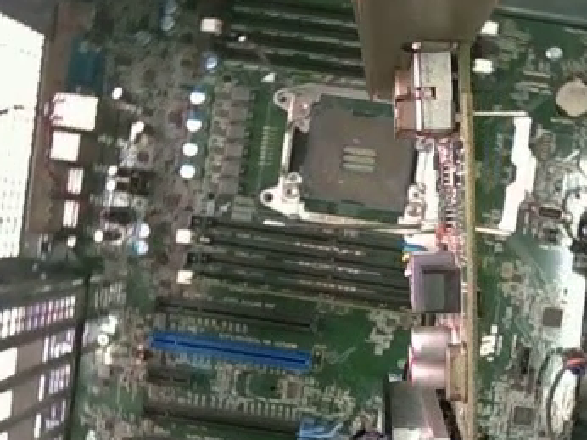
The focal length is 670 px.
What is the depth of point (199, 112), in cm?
37.1
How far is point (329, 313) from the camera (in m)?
0.377
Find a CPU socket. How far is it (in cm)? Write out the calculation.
Pixel: (350, 174)
Edge pixels: (343, 225), (360, 90)
Apparent span = √((360 − 343)² + (225 − 90)²) = 136 px
True span ≈ 7.5 cm
Distance = focal length × true span / apparent span = 670 × 7.5 / 136 = 36.9 cm
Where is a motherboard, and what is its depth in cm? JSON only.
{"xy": [263, 209], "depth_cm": 37.4}
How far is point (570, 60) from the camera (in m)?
0.371
